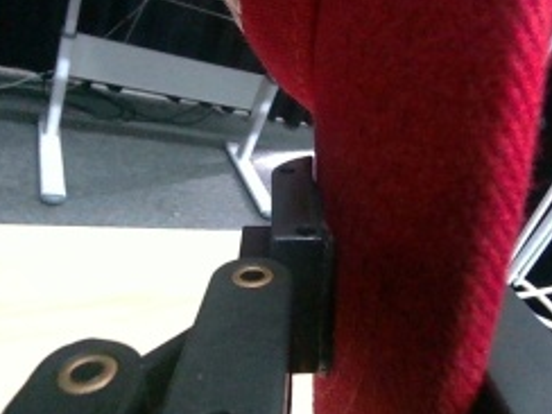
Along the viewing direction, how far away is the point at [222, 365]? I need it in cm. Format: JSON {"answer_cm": 5.8}
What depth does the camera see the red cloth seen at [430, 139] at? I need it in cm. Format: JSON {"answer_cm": 5.8}
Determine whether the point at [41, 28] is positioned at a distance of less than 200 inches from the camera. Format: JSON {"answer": true}
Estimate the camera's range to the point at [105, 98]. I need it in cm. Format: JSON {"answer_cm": 207.5}
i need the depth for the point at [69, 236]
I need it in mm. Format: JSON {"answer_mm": 494}
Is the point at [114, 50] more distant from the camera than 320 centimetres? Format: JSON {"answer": false}
